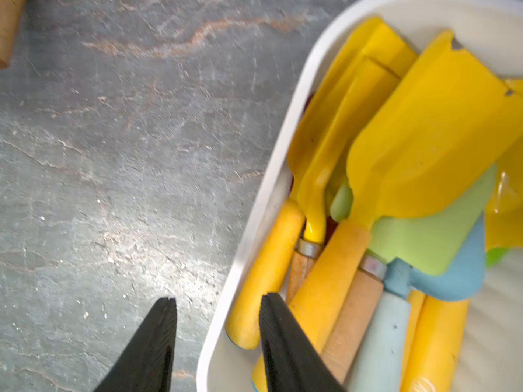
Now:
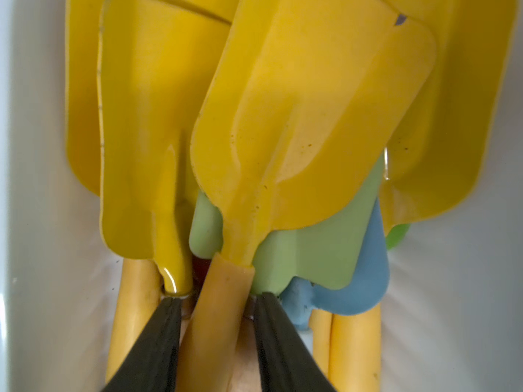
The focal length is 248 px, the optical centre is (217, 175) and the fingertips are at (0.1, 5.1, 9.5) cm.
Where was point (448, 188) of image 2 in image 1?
out of view
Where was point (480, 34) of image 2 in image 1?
out of view
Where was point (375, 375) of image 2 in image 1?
[453, 356]
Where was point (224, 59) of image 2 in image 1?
[390, 98]
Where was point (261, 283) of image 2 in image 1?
[374, 249]
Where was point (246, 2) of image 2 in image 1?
[414, 67]
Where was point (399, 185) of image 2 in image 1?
[505, 217]
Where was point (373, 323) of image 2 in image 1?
[459, 313]
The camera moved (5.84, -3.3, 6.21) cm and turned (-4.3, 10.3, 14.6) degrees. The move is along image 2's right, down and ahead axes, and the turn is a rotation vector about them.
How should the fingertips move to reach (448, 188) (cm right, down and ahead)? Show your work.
Same point in image 1: out of view, so can't triangulate
Depth ~ 10.0 cm
Right of the camera = (x - centre x) * depth / focal length = (448 - 217) * 10.0 / 248 = 9.3 cm
Down from the camera = (y - centre y) * depth / focal length = (188 - 175) * 10.0 / 248 = 0.5 cm
From the fingertips = (right, down, depth) - fingertips = (9.3, 0.5, 10.0) - (0.1, 5.1, 9.5) = (9.2, -4.6, 0.5) cm
Between the fingers? no
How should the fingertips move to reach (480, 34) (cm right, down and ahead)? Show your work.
Same point in image 1: out of view, so can't triangulate
Depth ~ 7.7 cm
Right of the camera ~ 8.2 cm
Down from the camera ~ -4.1 cm
From the fingertips = (right, down, depth) - fingertips = (8.2, -4.1, 7.7) - (0.1, 5.1, 9.5) = (8.1, -9.2, -1.8) cm
Between the fingers? no
